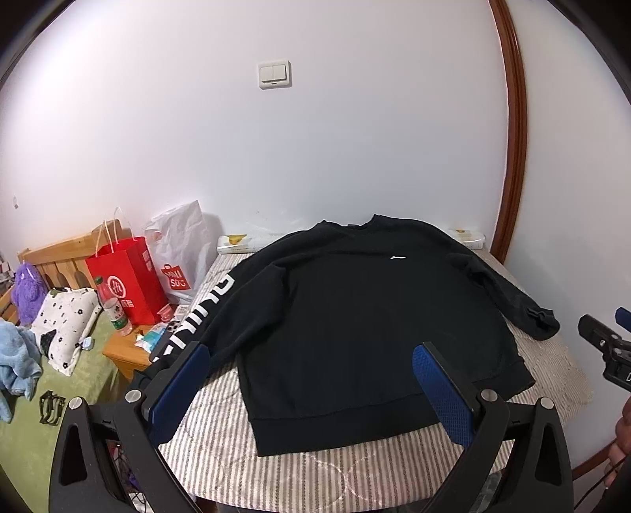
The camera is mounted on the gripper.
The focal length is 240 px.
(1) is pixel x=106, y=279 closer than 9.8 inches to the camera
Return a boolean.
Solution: False
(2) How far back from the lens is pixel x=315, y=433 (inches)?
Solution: Approximately 10.7 inches
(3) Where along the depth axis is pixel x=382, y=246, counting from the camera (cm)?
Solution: Approximately 66.8 centimeters
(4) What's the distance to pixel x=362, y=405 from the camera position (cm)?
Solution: Approximately 30.3 centimeters
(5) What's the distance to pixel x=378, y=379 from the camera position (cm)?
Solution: Approximately 33.9 centimeters
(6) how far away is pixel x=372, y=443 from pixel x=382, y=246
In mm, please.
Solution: Approximately 527 millimeters
